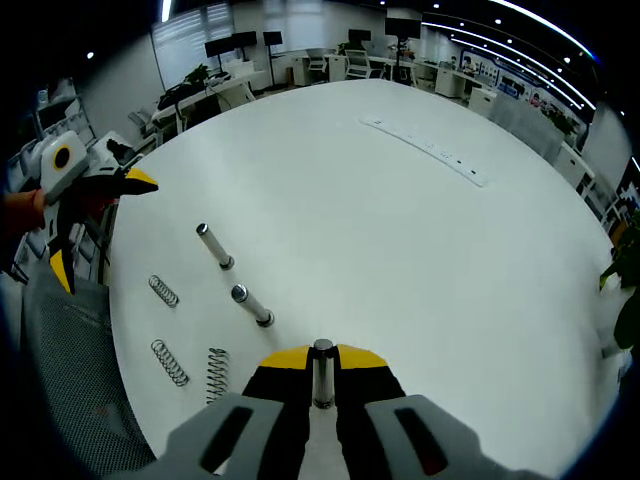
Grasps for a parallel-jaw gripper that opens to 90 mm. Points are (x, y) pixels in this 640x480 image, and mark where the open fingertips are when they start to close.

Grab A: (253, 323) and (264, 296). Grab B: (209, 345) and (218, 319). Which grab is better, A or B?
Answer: A

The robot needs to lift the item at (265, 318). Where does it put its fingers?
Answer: [[221, 303], [290, 316]]

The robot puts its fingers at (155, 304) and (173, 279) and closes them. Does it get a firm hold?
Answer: Yes

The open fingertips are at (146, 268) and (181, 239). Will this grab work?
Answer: No

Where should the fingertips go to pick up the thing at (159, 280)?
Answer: [[154, 302], [170, 276]]

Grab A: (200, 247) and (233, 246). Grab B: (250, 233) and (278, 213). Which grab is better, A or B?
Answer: A

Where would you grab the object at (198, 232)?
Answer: [[202, 258], [228, 236]]

